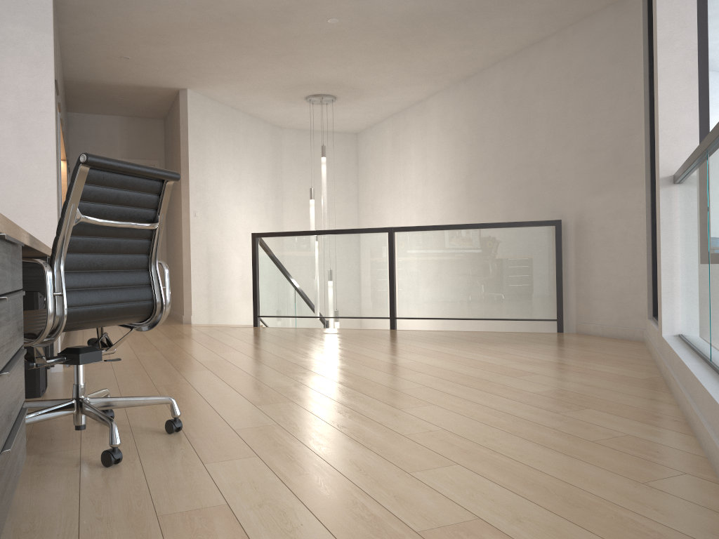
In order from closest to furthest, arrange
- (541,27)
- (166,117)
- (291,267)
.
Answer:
1. (541,27)
2. (291,267)
3. (166,117)

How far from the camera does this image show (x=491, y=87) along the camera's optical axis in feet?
21.4

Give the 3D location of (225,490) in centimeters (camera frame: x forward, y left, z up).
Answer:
(175, 38, -62)

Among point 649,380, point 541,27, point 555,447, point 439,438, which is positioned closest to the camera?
point 555,447

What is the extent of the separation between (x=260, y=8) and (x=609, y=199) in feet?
10.6

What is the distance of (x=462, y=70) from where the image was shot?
666 centimetres

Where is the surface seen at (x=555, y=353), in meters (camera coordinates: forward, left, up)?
(4.28, -1.34, -0.58)

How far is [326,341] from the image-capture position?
5220 millimetres

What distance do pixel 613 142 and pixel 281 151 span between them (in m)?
5.34

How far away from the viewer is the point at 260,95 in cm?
749

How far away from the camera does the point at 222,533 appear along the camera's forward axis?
1.47 metres

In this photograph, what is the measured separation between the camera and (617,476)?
1.81 meters

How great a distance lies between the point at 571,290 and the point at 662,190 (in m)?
2.14

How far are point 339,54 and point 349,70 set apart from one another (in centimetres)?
51

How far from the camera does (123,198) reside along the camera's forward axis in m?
2.16

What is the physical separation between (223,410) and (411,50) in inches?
173

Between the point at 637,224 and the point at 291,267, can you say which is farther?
the point at 291,267

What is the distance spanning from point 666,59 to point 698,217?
1.19 m

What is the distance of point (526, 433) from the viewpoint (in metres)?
2.28

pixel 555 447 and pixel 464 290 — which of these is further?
pixel 464 290

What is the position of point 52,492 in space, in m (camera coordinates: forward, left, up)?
(1.76, 0.87, -0.63)

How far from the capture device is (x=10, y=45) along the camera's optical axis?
12.5 ft

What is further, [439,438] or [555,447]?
[439,438]
